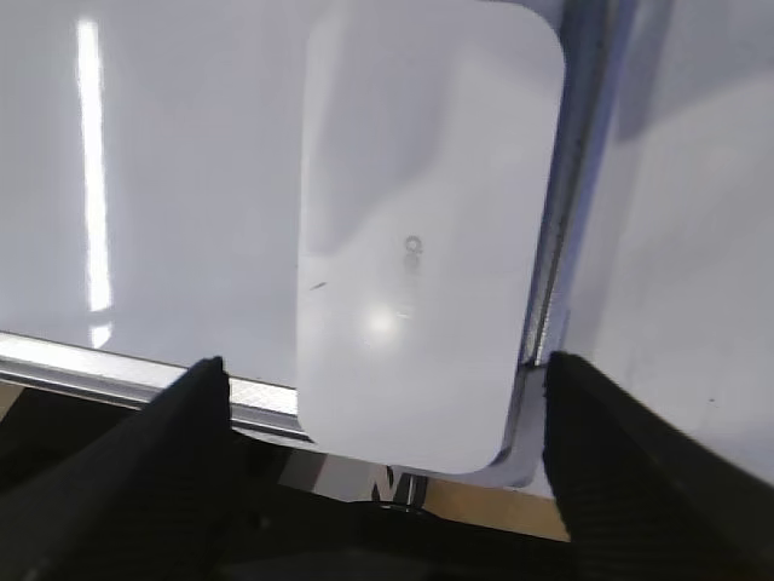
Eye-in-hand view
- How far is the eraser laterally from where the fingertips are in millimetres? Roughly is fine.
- Estimate: 13 millimeters to the right.
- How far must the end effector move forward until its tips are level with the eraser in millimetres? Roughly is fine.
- 42 millimeters in the pointing direction.
